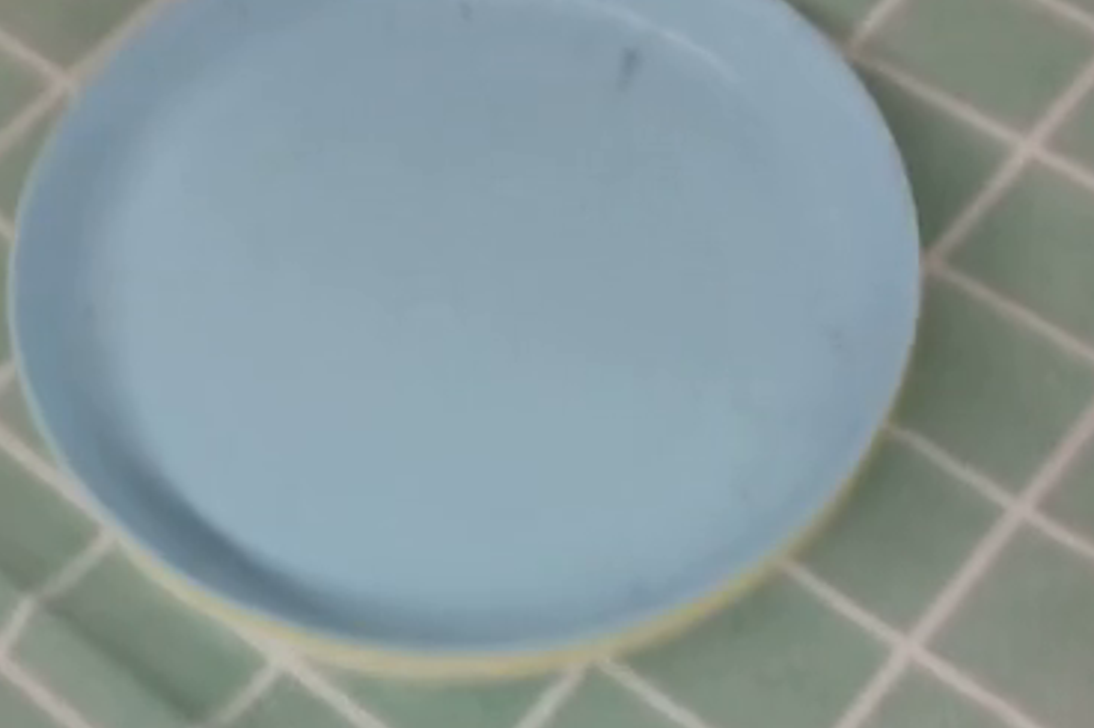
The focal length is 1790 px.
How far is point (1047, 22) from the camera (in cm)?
42.3
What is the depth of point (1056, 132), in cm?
40.9
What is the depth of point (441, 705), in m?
0.357
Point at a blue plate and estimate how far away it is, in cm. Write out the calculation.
Position in the image: (471, 268)
Edges: (10, 291), (920, 291)
Span in pixels = 920 - 10 = 910 px
Actual span ≈ 19.1 cm
Depth = focal length × actual span / span in pixels = 1790 × 19.1 / 910 = 37.6 cm
